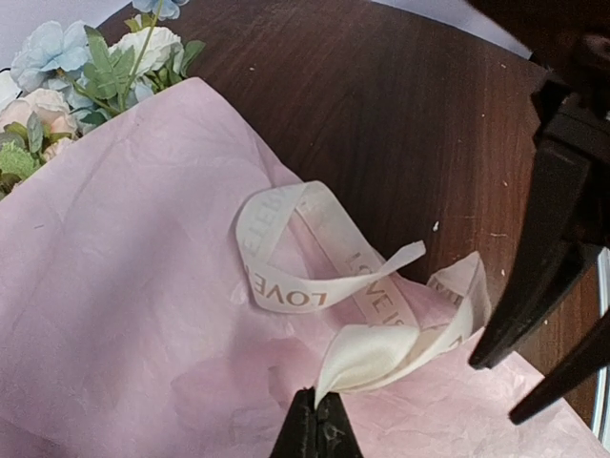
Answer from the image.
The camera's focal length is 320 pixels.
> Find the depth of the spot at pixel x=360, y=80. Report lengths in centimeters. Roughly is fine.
~29 cm
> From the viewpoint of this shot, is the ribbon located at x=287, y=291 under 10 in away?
Yes
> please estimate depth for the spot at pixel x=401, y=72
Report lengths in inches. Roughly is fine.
~12 in
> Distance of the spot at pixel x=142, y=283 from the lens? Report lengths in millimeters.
~134 mm
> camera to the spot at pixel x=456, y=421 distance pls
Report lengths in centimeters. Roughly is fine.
~13 cm
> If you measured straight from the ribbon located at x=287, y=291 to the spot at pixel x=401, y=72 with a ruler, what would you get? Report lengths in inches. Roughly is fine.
~11 in
